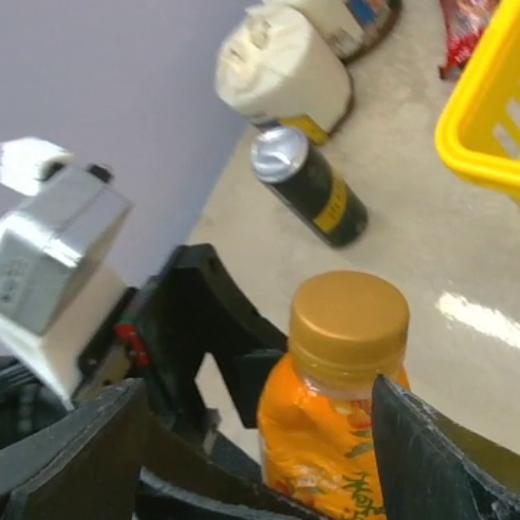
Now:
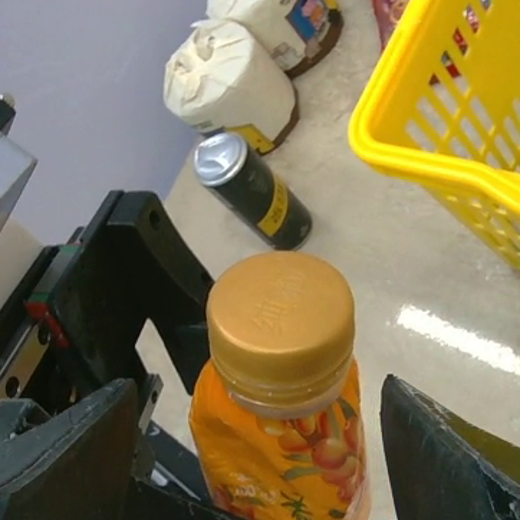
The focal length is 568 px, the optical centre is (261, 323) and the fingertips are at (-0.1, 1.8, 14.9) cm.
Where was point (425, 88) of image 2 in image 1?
[516, 89]
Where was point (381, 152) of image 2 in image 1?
[469, 161]
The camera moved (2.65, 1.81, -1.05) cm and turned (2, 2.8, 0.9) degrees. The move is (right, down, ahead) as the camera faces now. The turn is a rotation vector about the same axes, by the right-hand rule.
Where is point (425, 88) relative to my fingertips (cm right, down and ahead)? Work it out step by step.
In image 1: (516, 89)
Lens distortion: small
Corrected for the turn = (516, 89) rotated by (-2, -2.8, -0.9) degrees = (477, 113)
Shift in x = 477 - 425 = 52 px
Pixels from centre = 477 - 261 = 216 px
Depth = (focal length * move right - pixels from centre * move ahead) / shift = (568 * 2.65 - 216 * (-1.05)) / 52 = (1505.2 - (-226.8)) / 52 = 1732 / 52 = 33.3 cm
Right of the camera: about 9.7 cm
Down from the camera: about -13.9 cm
Offset = (right, down, depth) - fingertips = (9.7, -13.9, 33.3) - (-0.1, 1.8, 14.9) = (9.8, -15.7, 18.4) cm
If I closed now, would that point be between the fingertips? no
